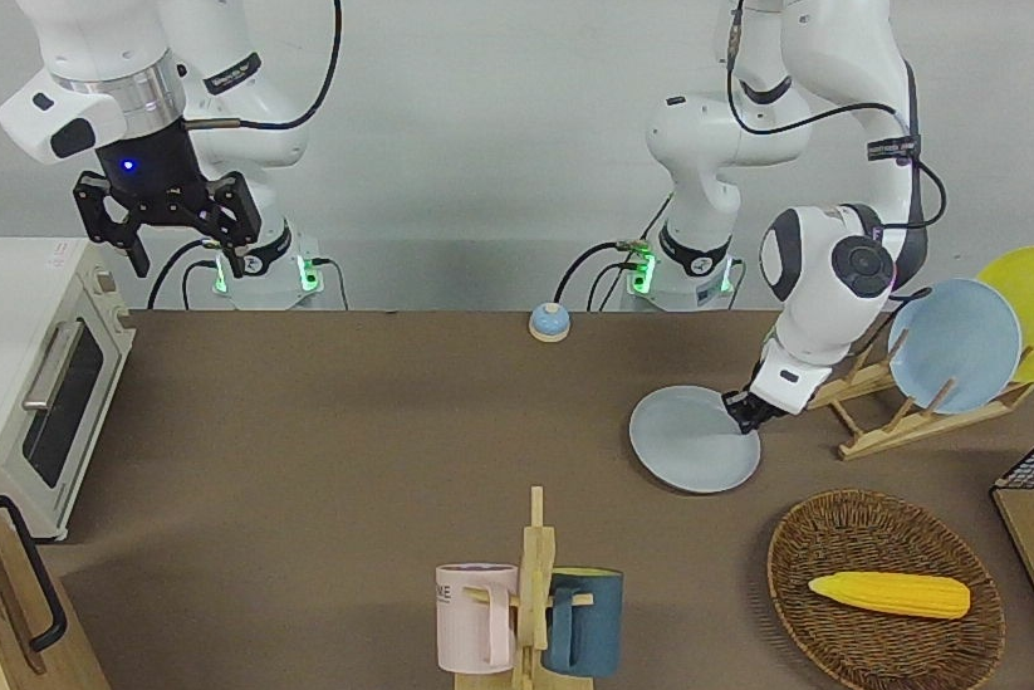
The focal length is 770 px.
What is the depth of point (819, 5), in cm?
81.2
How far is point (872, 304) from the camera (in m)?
0.812
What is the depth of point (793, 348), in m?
0.900
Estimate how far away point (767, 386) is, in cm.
91.3
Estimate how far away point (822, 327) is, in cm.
84.8
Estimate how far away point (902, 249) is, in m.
0.876
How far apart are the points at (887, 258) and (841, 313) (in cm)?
7.2
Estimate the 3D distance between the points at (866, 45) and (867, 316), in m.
0.285
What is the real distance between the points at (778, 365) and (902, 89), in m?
0.322
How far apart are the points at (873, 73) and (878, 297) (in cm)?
24.7
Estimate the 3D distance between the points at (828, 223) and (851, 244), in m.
0.059
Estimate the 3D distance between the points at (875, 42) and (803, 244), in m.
0.215
